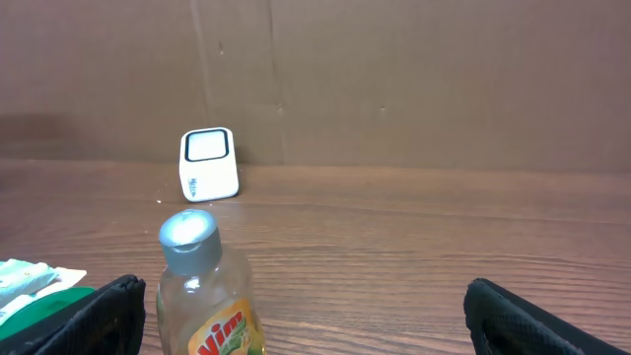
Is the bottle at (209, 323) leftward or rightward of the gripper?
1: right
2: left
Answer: 2
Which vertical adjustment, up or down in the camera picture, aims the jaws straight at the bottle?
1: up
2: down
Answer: 2
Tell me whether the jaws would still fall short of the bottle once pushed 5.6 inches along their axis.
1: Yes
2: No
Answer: 2
